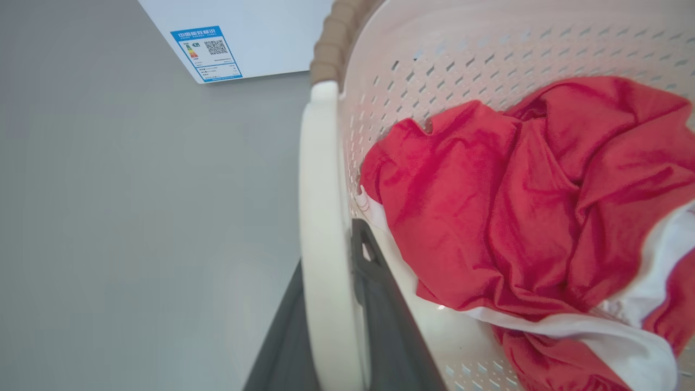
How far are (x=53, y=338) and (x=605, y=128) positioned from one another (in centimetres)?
47.3

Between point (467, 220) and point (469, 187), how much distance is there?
0.025 m

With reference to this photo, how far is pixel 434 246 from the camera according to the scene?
0.189 meters

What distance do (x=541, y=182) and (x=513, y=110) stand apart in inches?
2.59

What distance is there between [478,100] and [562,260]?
13.2cm

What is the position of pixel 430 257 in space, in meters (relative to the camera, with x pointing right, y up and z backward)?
(0.059, -0.035, -0.188)

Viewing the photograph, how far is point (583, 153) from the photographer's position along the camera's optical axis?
18.8 centimetres

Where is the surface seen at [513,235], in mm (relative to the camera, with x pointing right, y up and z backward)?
(124, -21, -195)

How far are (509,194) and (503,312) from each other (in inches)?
3.34

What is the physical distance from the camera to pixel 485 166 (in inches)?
8.12

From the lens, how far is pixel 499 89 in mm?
202

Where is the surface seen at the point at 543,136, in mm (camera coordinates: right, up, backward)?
(154, 56, -204)

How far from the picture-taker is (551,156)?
19.1cm

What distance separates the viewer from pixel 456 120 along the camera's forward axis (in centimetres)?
20.6

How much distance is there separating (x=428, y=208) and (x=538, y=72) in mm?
129

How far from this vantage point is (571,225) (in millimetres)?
186

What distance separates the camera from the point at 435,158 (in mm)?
204

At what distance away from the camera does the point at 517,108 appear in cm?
21.4

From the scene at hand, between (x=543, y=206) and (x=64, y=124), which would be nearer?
(x=543, y=206)

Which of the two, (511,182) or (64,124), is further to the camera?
(64,124)

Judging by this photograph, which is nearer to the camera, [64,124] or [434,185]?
[434,185]
